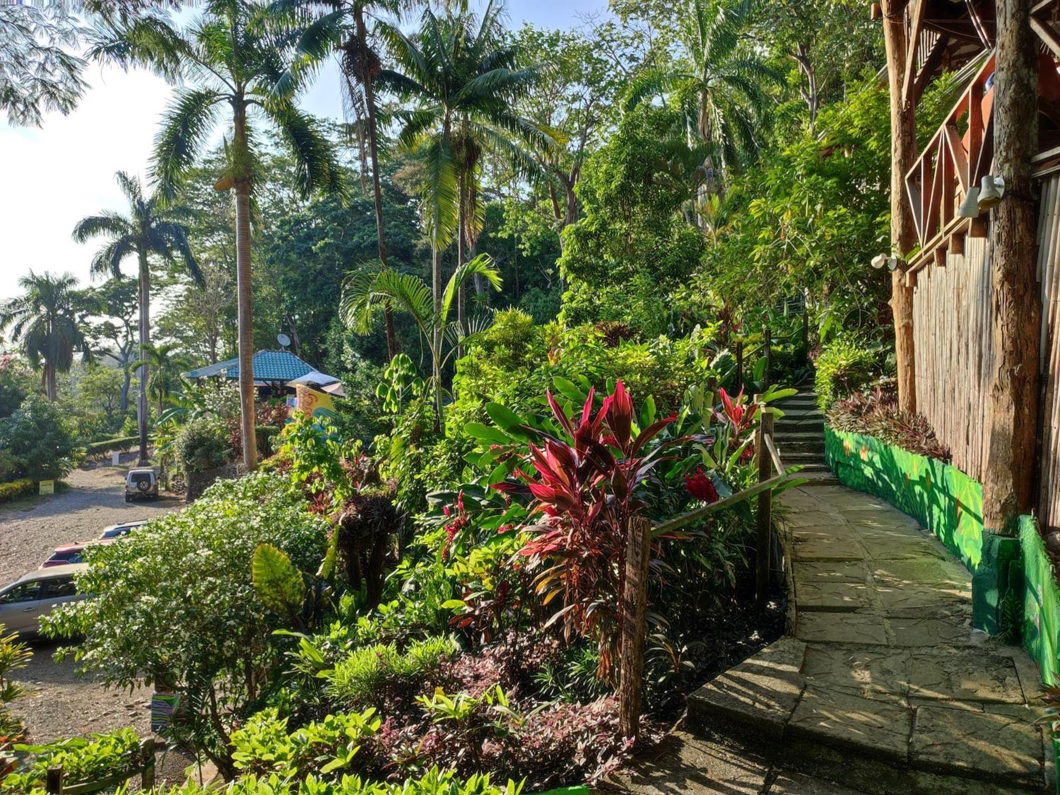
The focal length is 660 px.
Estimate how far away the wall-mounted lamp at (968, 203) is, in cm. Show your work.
Edge pixels: (970, 186), (970, 219)
True size: about 18.2 cm
Size in pixels = 219 - 186 = 33 px
Depth = focal length * true size / size in pixels = 660 * 18.2 / 33 = 364.0 cm
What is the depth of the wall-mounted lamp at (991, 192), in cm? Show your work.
Edge pixels: (987, 175), (987, 209)
True size: about 17.6 cm
Size in pixels = 209 - 175 = 34 px
Depth = focal length * true size / size in pixels = 660 * 17.6 / 34 = 341.6 cm
